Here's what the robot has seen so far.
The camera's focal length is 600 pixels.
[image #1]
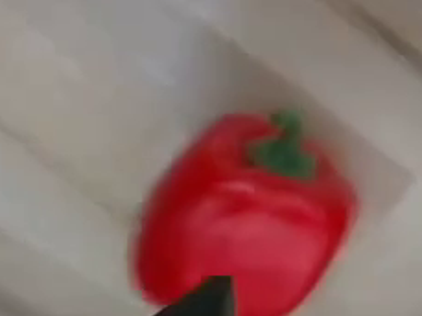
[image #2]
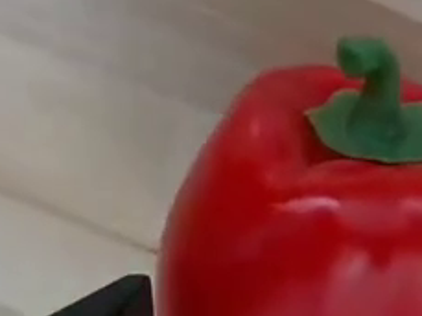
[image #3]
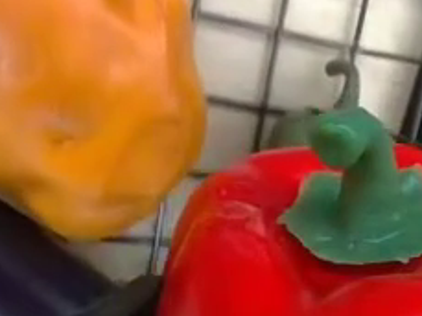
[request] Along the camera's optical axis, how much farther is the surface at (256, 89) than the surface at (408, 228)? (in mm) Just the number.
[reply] 126
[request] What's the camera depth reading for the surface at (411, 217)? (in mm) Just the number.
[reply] 85
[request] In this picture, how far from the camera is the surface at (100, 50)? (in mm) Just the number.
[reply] 143
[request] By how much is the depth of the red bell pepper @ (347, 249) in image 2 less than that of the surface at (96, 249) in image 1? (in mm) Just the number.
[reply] 198
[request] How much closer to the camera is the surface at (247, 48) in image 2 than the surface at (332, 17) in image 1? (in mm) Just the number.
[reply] 81
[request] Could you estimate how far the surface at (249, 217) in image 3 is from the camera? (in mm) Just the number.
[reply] 92
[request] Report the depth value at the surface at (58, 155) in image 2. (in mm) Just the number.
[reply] 190
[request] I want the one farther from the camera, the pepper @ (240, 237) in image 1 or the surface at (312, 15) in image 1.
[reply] surface at (312, 15) in image 1
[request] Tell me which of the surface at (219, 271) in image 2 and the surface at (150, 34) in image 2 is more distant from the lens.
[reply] surface at (150, 34) in image 2
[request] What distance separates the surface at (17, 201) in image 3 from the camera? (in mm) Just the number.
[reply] 153
